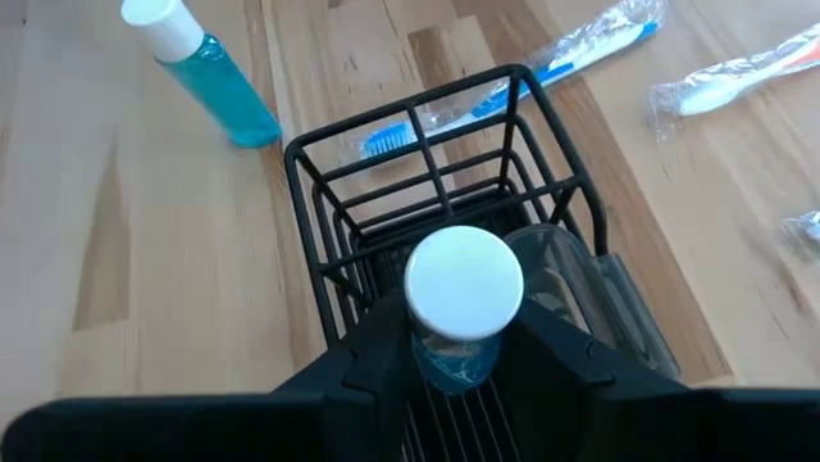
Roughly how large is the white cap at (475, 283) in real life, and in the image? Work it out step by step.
True size ≈ 2.2 cm
Endpoints: (404, 283), (522, 283)
Apparent size = 522 - 404 = 118 px
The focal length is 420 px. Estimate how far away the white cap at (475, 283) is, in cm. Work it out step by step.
Distance = focal length · true size / apparent size = 420 · 2.2 / 118 = 7.8 cm
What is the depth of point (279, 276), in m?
0.208
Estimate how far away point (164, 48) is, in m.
0.168
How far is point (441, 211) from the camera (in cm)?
20.9
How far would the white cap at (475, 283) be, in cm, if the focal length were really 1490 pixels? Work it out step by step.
Distance = focal length · true size / apparent size = 1490 · 2.2 / 118 = 27.8 cm
